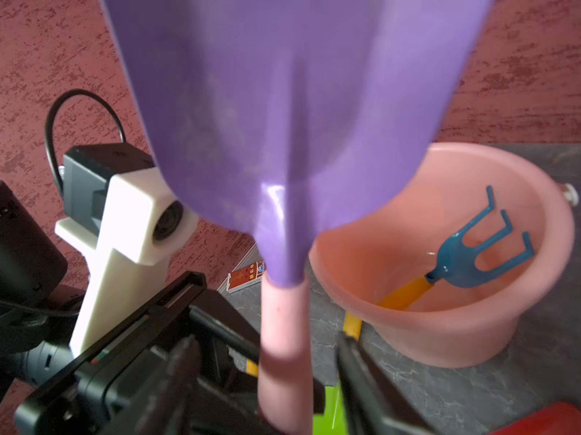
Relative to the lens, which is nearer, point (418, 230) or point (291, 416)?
point (291, 416)

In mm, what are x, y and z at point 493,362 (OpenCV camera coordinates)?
(230, 155, 310)

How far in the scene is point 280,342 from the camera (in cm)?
8.6

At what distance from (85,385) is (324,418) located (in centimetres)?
33.9

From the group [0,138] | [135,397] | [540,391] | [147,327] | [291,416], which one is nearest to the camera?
[135,397]

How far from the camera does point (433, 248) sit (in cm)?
39.7

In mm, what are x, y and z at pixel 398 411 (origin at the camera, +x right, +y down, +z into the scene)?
(27, 47, 67)

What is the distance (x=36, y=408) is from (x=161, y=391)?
5.8 cm

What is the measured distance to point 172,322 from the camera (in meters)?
0.118

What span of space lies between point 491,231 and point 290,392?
291mm

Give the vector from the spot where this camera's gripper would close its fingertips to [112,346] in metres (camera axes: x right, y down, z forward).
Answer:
(-0.072, 0.006, 0.009)

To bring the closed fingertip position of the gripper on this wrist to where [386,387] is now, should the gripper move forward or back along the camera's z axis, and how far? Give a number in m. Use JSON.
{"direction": "back", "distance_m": 0.020}

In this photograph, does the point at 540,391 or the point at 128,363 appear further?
the point at 540,391

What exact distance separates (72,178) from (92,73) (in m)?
0.493

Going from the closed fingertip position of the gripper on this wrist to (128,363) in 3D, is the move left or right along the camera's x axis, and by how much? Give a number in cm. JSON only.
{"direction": "left", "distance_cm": 5.8}

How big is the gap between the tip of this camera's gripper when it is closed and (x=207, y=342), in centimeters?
4.7

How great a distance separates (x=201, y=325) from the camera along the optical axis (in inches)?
4.90

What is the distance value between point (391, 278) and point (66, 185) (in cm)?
41.9

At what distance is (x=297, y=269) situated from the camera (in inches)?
3.23

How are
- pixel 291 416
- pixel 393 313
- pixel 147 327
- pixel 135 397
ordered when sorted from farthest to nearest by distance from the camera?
pixel 393 313 → pixel 147 327 → pixel 291 416 → pixel 135 397

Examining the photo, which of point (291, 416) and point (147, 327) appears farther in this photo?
point (147, 327)

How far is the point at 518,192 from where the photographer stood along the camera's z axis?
0.249m

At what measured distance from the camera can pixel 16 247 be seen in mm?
113

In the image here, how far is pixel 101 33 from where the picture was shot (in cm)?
40.5

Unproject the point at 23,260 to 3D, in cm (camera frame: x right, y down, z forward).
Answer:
(-14.2, 2.2, 11.5)

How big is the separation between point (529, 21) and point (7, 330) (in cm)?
63.6

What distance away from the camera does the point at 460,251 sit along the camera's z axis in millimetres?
302
